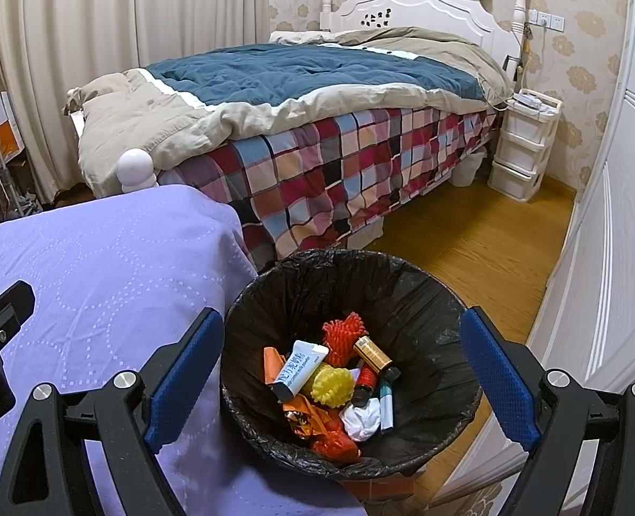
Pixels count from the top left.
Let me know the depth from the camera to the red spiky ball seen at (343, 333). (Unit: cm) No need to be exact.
40 centimetres
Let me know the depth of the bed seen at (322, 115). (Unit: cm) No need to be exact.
67 centimetres
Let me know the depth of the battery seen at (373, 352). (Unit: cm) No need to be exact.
38 centimetres
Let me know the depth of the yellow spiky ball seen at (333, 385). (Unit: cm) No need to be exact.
35 centimetres
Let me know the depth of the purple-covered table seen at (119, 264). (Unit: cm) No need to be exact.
29 centimetres
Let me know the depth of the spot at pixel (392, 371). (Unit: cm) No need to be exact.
36 centimetres
